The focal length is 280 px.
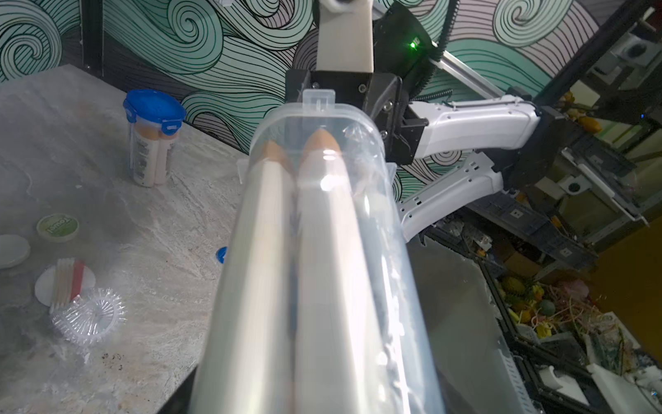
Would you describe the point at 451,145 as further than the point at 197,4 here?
No

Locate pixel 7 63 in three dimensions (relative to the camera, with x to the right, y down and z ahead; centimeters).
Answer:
(-61.7, -25.8, 48.6)

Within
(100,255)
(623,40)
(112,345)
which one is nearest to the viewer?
(112,345)

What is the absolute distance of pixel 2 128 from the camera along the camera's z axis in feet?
1.404

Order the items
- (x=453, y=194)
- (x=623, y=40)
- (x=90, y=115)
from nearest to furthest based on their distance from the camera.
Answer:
(x=453, y=194) → (x=90, y=115) → (x=623, y=40)

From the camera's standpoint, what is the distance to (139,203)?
466mm

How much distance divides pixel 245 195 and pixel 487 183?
18.26 inches

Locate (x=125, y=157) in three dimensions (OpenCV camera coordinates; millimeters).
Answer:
(-406, -91, 517)

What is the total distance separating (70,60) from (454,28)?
2.908 feet

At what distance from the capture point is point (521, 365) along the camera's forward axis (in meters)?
0.688

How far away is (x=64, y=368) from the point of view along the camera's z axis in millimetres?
283

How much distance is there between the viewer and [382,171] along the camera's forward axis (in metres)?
0.120

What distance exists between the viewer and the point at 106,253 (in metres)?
0.384

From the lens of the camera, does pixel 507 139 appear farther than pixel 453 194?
No

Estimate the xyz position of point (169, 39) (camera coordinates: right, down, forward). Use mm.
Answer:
(-401, -385, 660)

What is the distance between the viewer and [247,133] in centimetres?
78.1

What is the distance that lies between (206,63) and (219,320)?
2.541 feet

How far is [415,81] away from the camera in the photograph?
0.320 metres

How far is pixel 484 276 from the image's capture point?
35.92 inches

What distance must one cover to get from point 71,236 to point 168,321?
0.614 feet

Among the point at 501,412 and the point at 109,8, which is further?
the point at 109,8

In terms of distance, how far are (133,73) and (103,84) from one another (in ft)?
0.310

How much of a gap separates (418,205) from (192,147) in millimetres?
519
